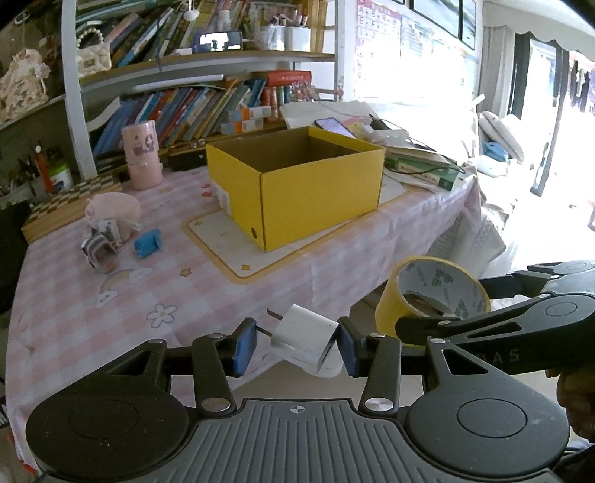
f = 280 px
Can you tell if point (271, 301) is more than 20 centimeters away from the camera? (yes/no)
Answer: Yes.
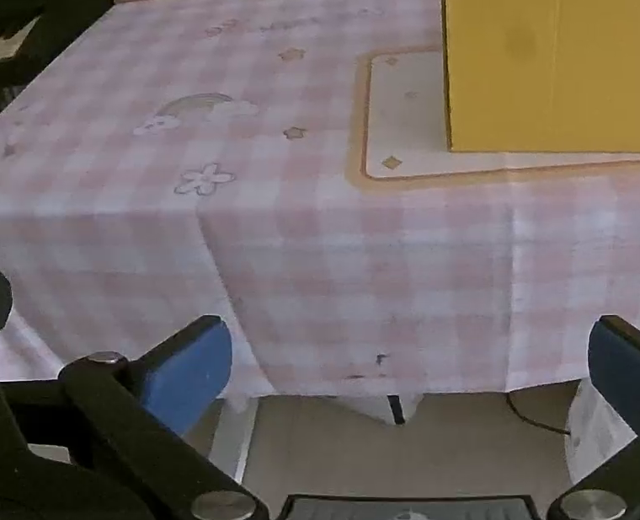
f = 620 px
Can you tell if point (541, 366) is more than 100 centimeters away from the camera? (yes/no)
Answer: No.
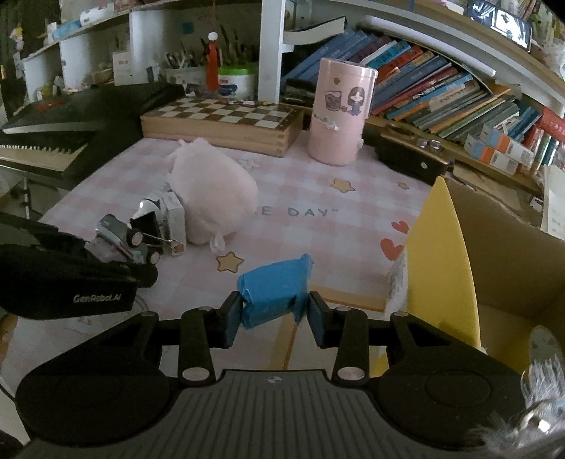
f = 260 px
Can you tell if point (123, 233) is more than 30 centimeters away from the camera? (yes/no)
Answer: No.
